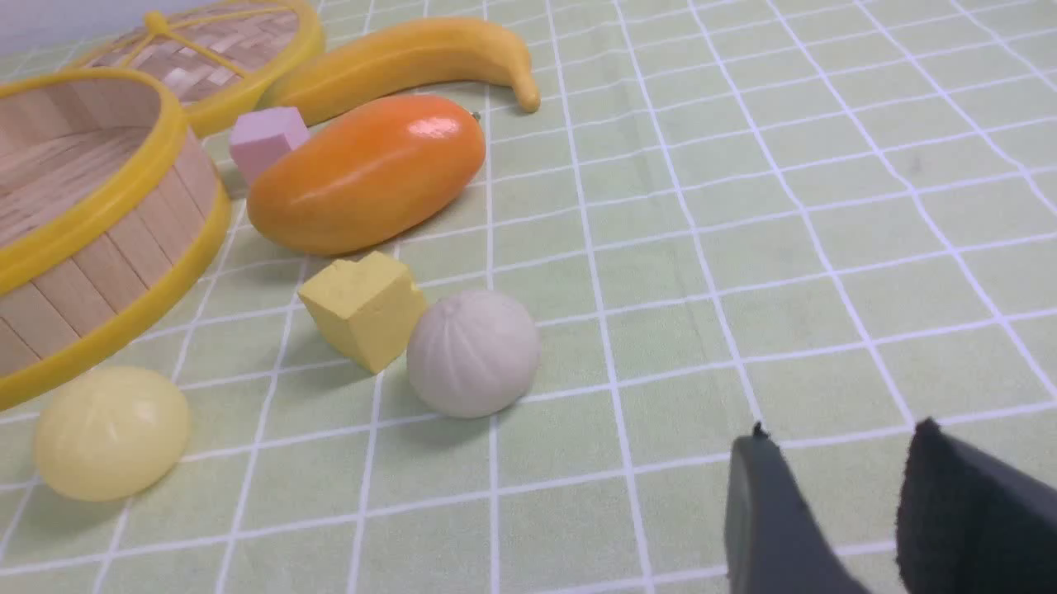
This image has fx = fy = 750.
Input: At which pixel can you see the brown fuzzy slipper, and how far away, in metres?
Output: Not visible.
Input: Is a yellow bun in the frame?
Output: Yes.
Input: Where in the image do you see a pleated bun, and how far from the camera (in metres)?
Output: 472,352, 0.269 meters
